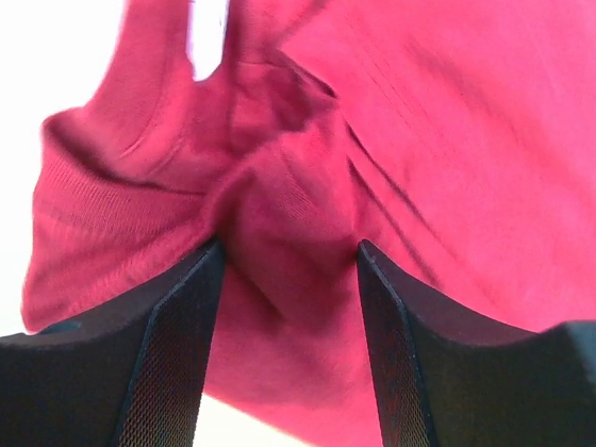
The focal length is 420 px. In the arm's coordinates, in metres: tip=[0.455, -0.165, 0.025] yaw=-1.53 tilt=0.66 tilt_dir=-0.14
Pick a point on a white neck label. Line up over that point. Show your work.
White neck label: at (210, 16)
Where the gripper would land: (287, 249)
Error right in the picture ≈ -0.023 m
Error up in the picture ≈ 0.077 m
Picture right, in the arm's axes = (cos(yaw), sin(yaw)) = (cos(-1.53), sin(-1.53)) = (0.041, -0.999)
Picture up, in the arm's axes = (-sin(yaw), cos(yaw)) = (0.999, 0.041)
Move = error right · picture right + error up · picture up = -0.023 · (0.041, -0.999) + 0.077 · (0.999, 0.041) = (0.076, 0.026) m
Goal = tip + move = (0.455, -0.165) + (0.076, 0.026) = (0.531, -0.139) m
Distance to move = √(0.076² + 0.026²) = 0.080 m
Lined up before moving (within 0.02 m)? 0.080 ≥ 0.02, so no
